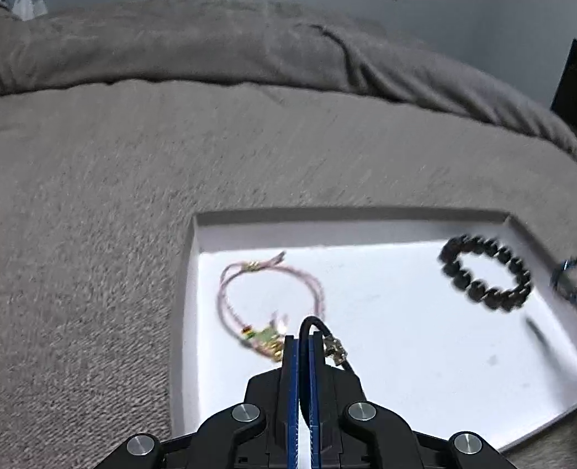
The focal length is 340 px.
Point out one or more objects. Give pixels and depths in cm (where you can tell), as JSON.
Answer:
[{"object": "beads", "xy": [484, 273], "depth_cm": 25.7}, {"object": "tray", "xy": [564, 333], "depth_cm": 20.8}, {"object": "pink bracelet", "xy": [269, 295]}, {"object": "black cord", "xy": [324, 333]}]

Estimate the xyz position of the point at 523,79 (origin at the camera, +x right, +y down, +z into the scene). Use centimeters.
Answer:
(135.9, -95.3, 150.6)

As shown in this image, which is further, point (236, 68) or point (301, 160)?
point (236, 68)

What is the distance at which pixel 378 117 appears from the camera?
53.9 centimetres

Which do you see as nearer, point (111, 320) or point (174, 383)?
point (174, 383)

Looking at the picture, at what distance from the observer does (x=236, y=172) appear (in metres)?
0.34

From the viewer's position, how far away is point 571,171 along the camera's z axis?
568mm

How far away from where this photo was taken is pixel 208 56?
57.2 cm

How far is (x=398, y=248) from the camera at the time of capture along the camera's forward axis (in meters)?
0.27

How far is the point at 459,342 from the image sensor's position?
0.20 meters

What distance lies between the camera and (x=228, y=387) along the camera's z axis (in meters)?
0.17

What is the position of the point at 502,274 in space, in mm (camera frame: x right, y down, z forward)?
(190, 32, 258)

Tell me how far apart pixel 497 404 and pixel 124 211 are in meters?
0.32

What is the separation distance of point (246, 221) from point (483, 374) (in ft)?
0.64

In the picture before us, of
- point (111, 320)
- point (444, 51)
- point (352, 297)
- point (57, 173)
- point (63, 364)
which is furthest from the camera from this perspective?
point (444, 51)

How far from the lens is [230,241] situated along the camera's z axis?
0.811ft

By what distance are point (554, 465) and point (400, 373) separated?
0.13 meters

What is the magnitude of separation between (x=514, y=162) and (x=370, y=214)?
44.0 cm
